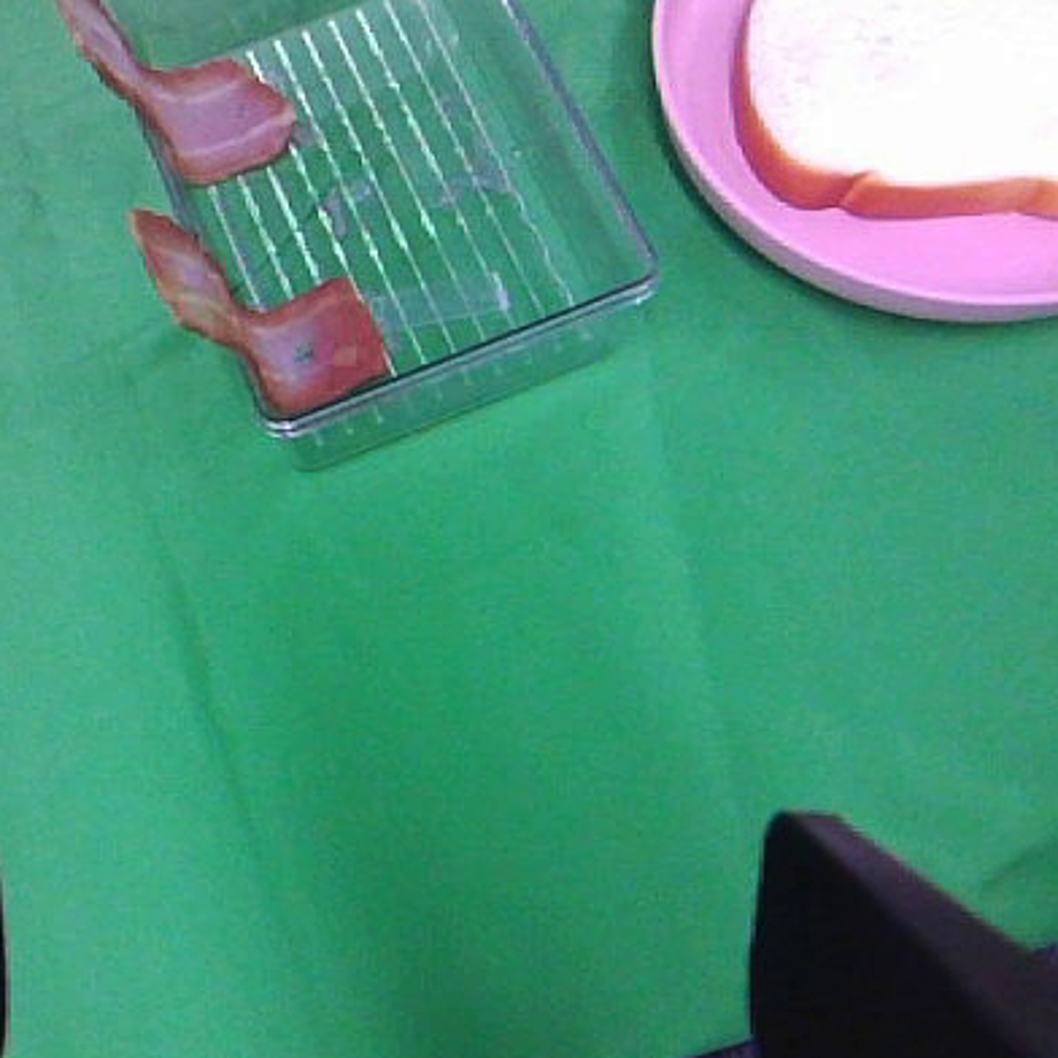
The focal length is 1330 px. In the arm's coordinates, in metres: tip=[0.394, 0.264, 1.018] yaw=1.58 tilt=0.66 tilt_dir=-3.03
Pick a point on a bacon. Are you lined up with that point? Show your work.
Bacon: pixel (314, 346)
Going straight down, the gripper lands at: (425, 952)
Error right in the image ≈ -0.038 m
Error up in the image ≈ 0.199 m
Image right, in the arm's axes = (cos(yaw), sin(yaw)) = (cos(1.58), sin(1.58)) = (-0.009, 1.000)
Image up, in the arm's axes = (-sin(yaw), cos(yaw)) = (-1.000, -0.009)
Move = error right × image right + error up × image up = -0.038 × (-0.009, 1.000) + 0.199 × (-1.000, -0.009) = (-0.199, -0.040) m
Goal = tip + move = (0.394, 0.264) + (-0.199, -0.040) = (0.195, 0.224) m
Distance to move = √((-0.199)² + (-0.040)²) = 0.203 m
Lined up (within 0.02 m)? 0.203 ≥ 0.02, so no
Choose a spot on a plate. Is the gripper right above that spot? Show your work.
Plate: pixel (986, 265)
Going straight down, the gripper lands at: (425, 952)
Error right in the image ≈ 0.186 m
Error up in the image ≈ 0.221 m
Image right, in the arm's axes = (cos(yaw), sin(yaw)) = (cos(1.58), sin(1.58)) = (-0.009, 1.000)
Image up, in the arm's axes = (-sin(yaw), cos(yaw)) = (-1.000, -0.009)
Move = error right × image right + error up × image up = 0.186 × (-0.009, 1.000) + 0.221 × (-1.000, -0.009) = (-0.223, 0.184) m
Goal = tip + move = (0.394, 0.264) + (-0.223, 0.184) = (0.171, 0.448) m
Distance to move = √((-0.223)² + 0.184²) = 0.289 m
Lined up (within 0.02 m)? 0.289 ≥ 0.02, so no
